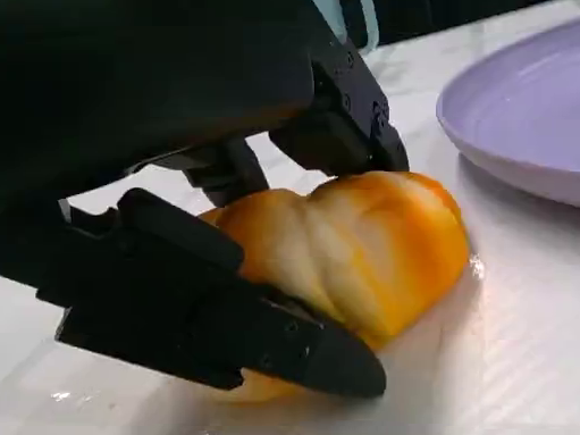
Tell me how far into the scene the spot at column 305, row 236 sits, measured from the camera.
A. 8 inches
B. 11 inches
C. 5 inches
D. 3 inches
C. 5 inches
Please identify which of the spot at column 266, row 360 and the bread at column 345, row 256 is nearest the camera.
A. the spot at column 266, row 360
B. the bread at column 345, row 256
A. the spot at column 266, row 360
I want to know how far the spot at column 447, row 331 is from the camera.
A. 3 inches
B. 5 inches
B. 5 inches
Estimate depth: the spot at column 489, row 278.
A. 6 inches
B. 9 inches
A. 6 inches
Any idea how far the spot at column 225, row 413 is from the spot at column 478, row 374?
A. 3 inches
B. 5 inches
A. 3 inches
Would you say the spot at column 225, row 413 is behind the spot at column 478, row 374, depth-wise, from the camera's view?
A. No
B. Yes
B. Yes
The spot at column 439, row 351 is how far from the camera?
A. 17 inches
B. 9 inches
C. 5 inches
C. 5 inches
